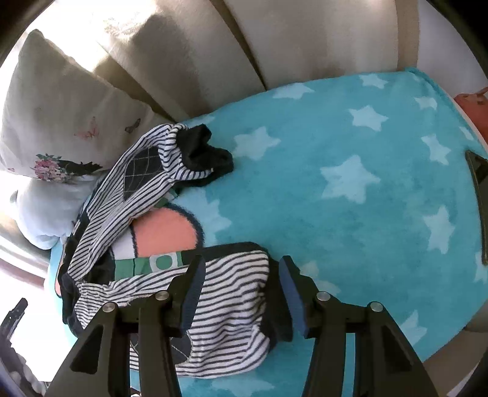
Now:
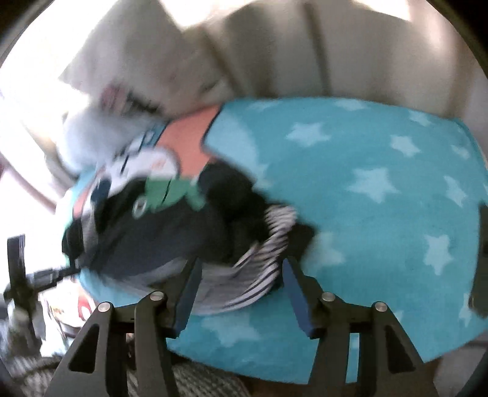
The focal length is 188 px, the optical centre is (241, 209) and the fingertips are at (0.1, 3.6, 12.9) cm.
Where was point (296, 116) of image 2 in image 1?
[236, 127]
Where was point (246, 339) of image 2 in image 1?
[261, 390]
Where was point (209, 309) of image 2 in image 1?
[214, 374]
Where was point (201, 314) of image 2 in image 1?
[208, 378]
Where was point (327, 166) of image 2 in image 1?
[287, 178]
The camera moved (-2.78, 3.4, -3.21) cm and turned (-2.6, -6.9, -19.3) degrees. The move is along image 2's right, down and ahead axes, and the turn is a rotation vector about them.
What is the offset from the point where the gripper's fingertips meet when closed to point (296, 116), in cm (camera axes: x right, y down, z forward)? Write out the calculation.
Same point in image 1: (236, 127)
Lens distortion: too large to triangulate
Estimated depth ≈ 26.1 cm
Right of the camera ≈ 8.7 cm
Down from the camera ≈ -14.7 cm
Offset = (right, down, depth) − fingertips = (8.7, -14.7, 26.1) − (0.1, 3.6, 12.9) = (8.6, -18.3, 13.2) cm
Is that point where the fingertips would close? no
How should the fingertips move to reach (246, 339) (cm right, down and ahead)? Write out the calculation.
Same point in image 1: (261, 390)
Lens distortion: too large to triangulate
Estimated depth ≈ 15.1 cm
Right of the camera ≈ 0.5 cm
Down from the camera ≈ 12.6 cm
Offset = (right, down, depth) − fingertips = (0.5, 12.6, 15.1) − (0.1, 3.6, 12.9) = (0.4, 9.0, 2.2) cm
Is that point where the fingertips would close? no
